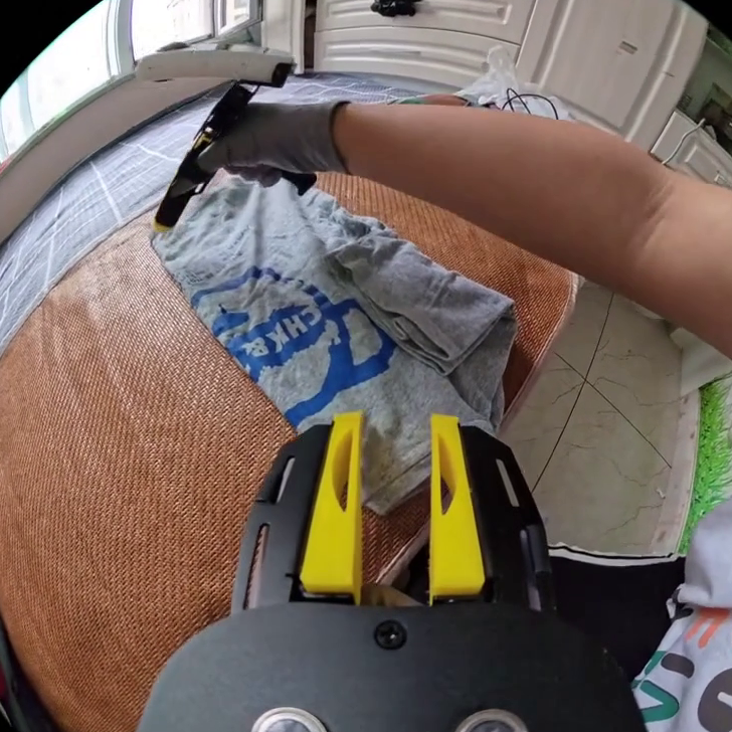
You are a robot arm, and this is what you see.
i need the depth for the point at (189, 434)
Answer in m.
0.347 m
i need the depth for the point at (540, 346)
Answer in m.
0.461 m
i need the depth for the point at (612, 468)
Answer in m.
1.178 m
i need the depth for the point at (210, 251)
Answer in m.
0.535 m
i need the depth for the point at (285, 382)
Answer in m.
0.379 m
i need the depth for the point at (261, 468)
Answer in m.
0.324 m
